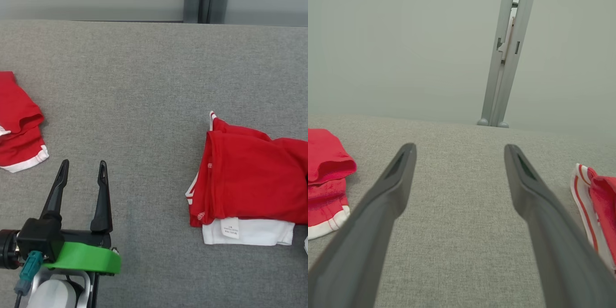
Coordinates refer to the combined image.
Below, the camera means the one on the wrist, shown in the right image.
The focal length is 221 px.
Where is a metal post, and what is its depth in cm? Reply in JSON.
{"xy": [507, 75], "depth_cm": 69.5}
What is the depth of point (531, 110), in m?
0.757
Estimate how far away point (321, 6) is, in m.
0.592
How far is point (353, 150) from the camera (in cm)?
32.3
